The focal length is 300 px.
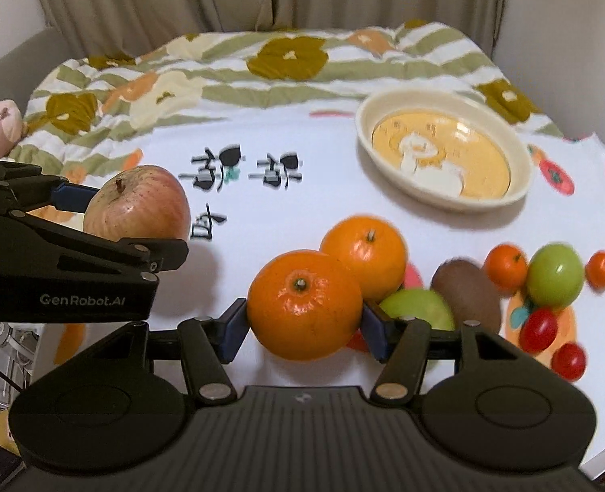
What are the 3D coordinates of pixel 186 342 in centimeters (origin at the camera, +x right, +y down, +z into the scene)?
(-3.4, 2.8, 8.0)

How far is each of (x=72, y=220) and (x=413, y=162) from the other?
66.7 cm

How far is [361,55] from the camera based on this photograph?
0.725 m

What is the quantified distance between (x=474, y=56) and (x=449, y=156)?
2.789 feet

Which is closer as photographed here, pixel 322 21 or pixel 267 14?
pixel 267 14

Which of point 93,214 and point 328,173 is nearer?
point 93,214

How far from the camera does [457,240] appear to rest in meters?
0.236

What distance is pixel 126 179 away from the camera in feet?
0.507

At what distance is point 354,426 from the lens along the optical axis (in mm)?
48

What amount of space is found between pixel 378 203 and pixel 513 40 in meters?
1.322

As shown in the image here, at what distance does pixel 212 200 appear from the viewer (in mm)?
275

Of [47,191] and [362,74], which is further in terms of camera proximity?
[362,74]

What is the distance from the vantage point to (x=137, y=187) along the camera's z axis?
0.486 feet

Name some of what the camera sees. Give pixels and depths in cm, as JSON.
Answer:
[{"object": "kiwi", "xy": [466, 291], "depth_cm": 17.4}, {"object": "cream dish", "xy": [444, 174], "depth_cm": 27.1}]

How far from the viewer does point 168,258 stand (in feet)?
0.494

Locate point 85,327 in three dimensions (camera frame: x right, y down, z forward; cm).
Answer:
(-18.5, 7.2, 20.1)

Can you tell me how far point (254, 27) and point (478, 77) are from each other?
869 mm

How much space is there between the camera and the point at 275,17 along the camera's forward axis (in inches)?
37.52
